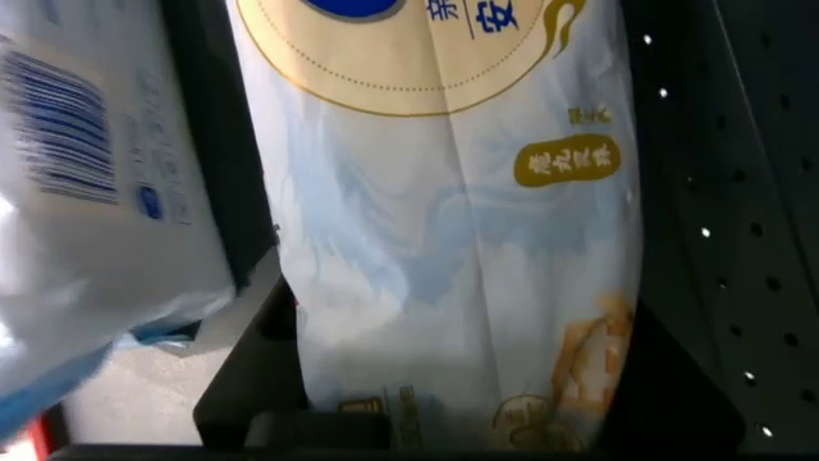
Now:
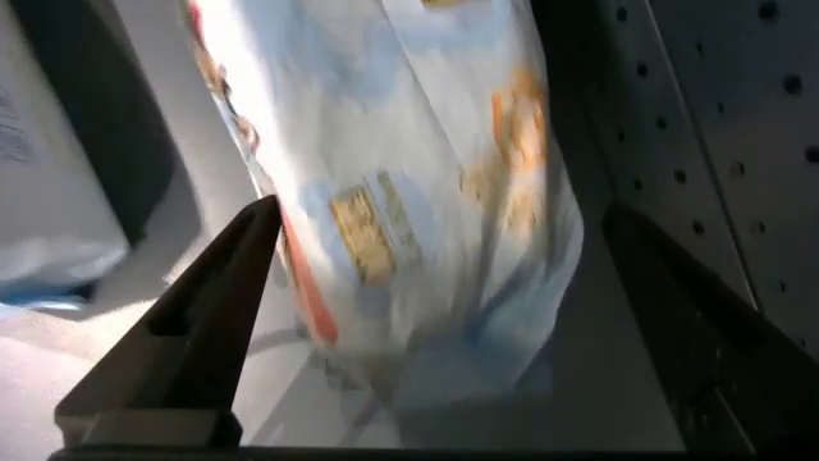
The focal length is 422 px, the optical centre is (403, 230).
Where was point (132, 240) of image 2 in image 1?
[238, 286]
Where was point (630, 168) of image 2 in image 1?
[714, 265]
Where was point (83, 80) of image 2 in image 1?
[216, 139]
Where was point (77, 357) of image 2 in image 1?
[174, 391]
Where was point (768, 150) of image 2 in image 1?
out of view
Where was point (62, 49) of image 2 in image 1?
[202, 112]
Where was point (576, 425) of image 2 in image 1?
out of view
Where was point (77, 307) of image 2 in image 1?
[185, 346]
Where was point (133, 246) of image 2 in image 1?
[238, 292]
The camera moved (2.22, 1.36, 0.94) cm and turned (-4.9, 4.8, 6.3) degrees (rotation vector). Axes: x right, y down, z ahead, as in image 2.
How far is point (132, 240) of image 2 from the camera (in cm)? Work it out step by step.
Same point in image 1: (238, 286)
Lens distortion: small
Without the rotation = (238, 286) rotated by (4.9, -4.8, -6.3) degrees = (203, 271)
Shift in x = 203 − 132 = 71 px
Pixels from centre = 203 − 403 = -200 px
Depth = (focal length × move right − pixels from centre × move ahead) / shift = (422 × 2.22 − (-200) × 0.94) / 71 = (936.84 − (-188)) / 71 = 1124.84 / 71 = 15.8 cm
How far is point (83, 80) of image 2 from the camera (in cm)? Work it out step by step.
Same point in image 1: (216, 139)
Lens distortion: small
Without the rotation = (216, 139) rotated by (4.9, -4.8, -6.3) degrees = (156, 120)
Shift in x = 156 − 83 = 73 px
Pixels from centre = 156 − 403 = -247 px
Depth = (focal length × move right − pixels from centre × move ahead) / shift = (422 × 2.22 − (-247) × 0.94) / 73 = (936.84 − (-232.18)) / 73 = 1169.02 / 73 = 16.0 cm
